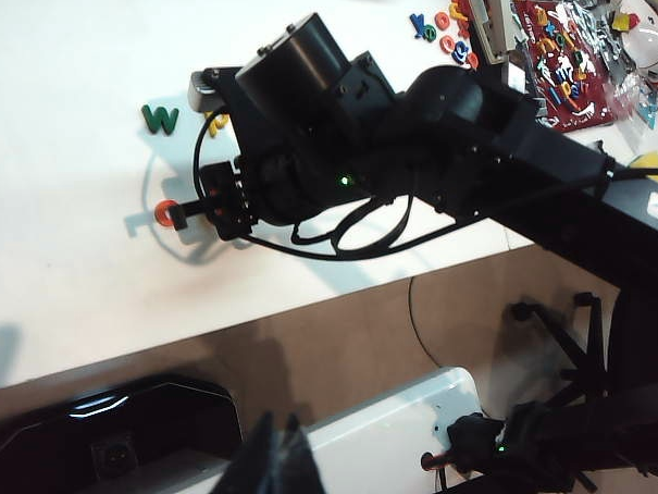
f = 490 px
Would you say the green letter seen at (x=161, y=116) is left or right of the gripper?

Hmm, left.

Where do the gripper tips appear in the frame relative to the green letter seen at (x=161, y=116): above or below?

In the frame, the gripper tips are below the green letter seen at (x=161, y=116).

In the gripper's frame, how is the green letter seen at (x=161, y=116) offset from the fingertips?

Go 14.6 cm left, 4.6 cm down and 38.2 cm forward.

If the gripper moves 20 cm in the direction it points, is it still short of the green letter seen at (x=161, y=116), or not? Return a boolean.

true

